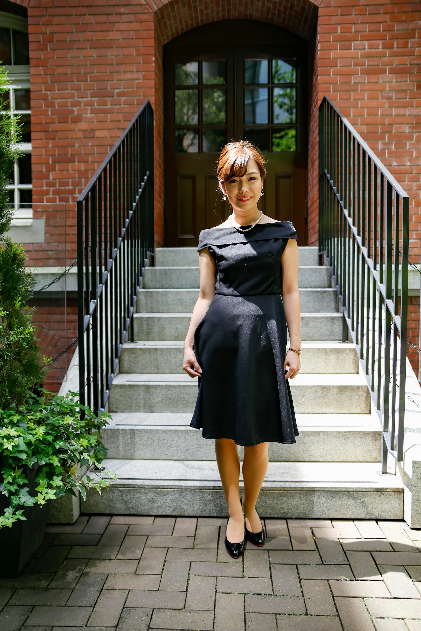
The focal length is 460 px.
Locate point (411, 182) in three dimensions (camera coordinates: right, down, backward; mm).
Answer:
(1848, -1223, -4191)

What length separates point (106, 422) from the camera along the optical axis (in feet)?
7.18

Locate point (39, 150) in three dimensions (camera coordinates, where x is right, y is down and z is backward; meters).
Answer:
(-1.62, -1.57, -4.34)

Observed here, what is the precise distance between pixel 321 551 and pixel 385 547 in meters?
0.29

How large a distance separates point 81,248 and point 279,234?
1023 millimetres

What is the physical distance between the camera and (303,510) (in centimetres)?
225

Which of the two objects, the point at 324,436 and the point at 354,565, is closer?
the point at 354,565

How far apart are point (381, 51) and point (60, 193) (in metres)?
3.23

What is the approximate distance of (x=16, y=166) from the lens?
190 inches

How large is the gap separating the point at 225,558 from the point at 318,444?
2.68 feet

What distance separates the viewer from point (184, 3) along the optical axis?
169 inches

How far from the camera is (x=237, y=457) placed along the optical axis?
202 cm

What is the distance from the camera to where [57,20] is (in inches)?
167

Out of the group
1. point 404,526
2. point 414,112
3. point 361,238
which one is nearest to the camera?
point 404,526

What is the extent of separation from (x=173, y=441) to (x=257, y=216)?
1317 millimetres

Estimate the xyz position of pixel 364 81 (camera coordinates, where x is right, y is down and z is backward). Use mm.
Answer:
(1405, -2130, -4156)

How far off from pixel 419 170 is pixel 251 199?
302 centimetres

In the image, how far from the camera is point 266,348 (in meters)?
1.88

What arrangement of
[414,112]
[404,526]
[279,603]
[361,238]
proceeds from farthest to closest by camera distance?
1. [414,112]
2. [361,238]
3. [404,526]
4. [279,603]

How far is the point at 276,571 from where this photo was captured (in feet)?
6.12

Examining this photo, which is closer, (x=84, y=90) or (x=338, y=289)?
(x=338, y=289)

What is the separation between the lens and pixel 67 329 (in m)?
3.16

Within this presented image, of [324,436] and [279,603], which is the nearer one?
[279,603]
